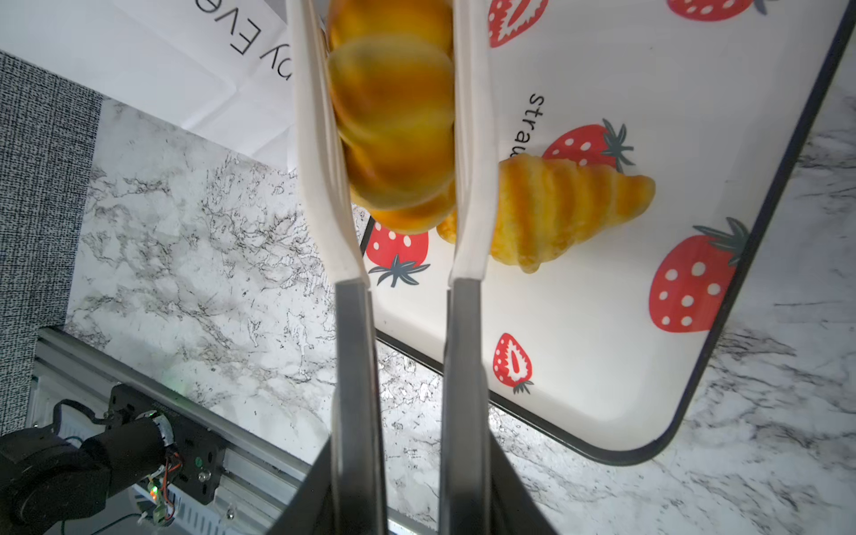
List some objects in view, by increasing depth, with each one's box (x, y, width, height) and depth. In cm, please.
- white paper bag: [0, 0, 296, 170]; 20.0 cm
- white strawberry tray: [362, 0, 486, 464]; 22.5 cm

